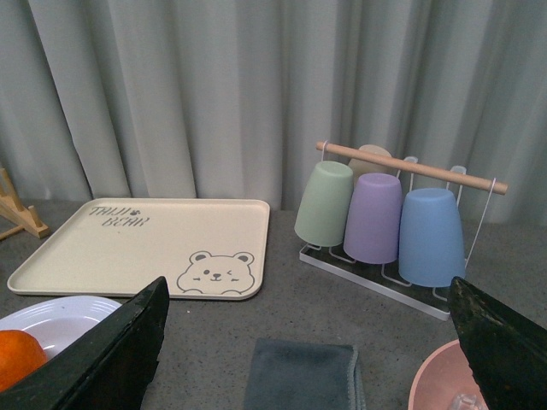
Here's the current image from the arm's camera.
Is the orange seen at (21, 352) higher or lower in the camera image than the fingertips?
Lower
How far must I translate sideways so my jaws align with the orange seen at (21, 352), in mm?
Left 260 mm
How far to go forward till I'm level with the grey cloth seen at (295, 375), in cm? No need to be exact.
15 cm
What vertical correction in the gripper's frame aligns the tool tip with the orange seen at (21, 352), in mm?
Down 223 mm
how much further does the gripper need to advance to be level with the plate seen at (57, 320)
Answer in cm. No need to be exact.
22 cm
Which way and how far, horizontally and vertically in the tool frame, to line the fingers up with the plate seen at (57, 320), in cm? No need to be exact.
Left 28 cm / down 26 cm
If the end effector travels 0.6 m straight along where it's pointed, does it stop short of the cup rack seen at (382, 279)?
Nope
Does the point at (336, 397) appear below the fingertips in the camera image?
Yep
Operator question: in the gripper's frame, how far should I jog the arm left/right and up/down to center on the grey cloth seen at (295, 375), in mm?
Right 15 mm / down 267 mm
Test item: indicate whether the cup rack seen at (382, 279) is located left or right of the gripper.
Right
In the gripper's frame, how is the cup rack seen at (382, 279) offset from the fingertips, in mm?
Right 148 mm / down 265 mm / forward 299 mm
